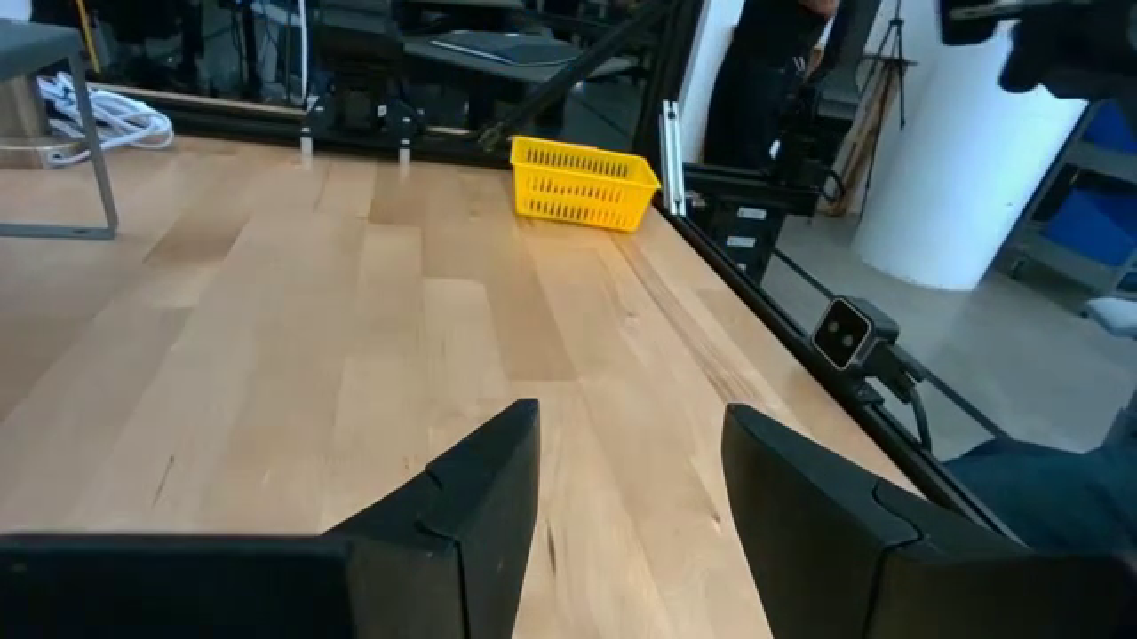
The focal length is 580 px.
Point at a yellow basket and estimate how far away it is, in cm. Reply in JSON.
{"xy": [585, 183], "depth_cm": 58.1}
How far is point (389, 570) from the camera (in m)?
0.042
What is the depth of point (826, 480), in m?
0.074
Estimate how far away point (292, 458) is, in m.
0.270
